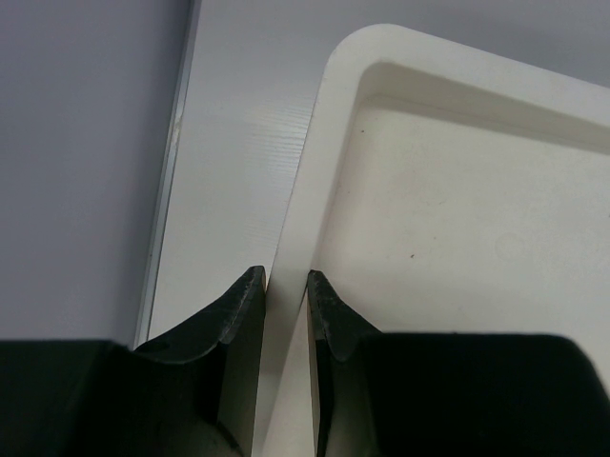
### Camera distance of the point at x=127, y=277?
~431 mm

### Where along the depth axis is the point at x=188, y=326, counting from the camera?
~87 mm

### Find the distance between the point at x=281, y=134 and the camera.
~426 mm

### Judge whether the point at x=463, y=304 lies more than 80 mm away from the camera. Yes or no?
yes

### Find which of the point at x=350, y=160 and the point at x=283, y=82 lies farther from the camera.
the point at x=283, y=82

